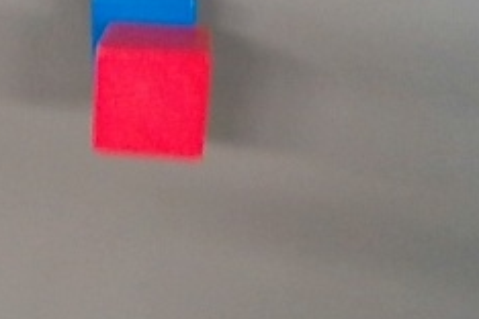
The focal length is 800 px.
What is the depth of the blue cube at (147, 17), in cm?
38.5
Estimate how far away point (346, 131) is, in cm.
43.6
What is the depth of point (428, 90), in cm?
42.4
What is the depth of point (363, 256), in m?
0.461
